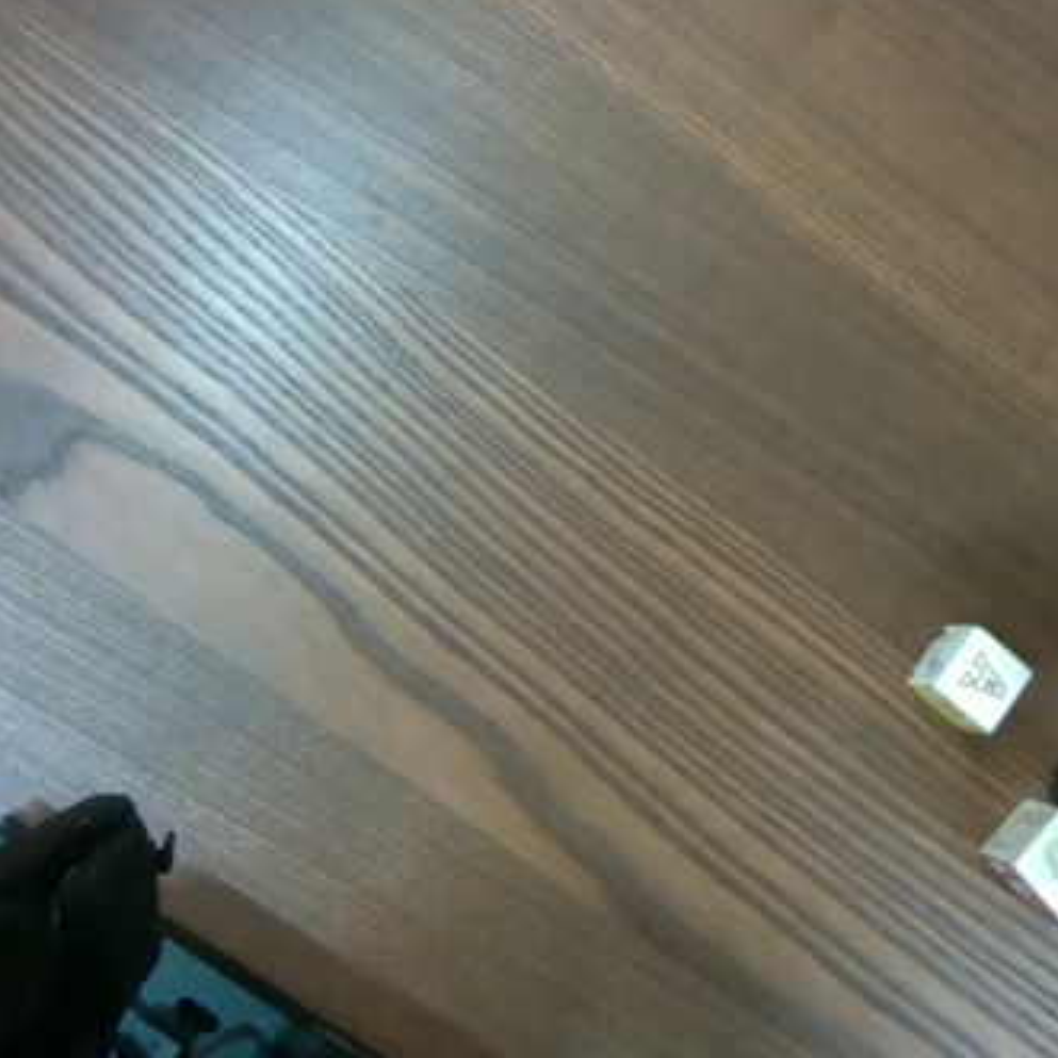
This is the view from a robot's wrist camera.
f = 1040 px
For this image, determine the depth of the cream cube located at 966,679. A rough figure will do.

Looking through the camera, the cream cube located at 966,679 is about 39 centimeters away.

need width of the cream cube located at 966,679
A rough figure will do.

For the cream cube located at 966,679, the width is 4 centimeters.

